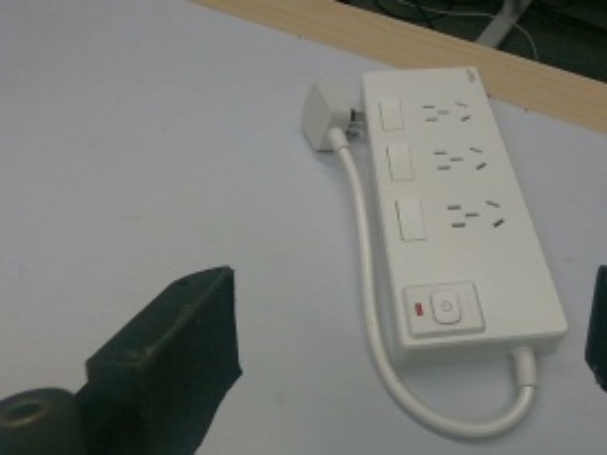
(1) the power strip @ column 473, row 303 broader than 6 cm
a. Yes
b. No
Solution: a.
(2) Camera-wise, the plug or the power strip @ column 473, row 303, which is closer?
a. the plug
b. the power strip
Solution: b.
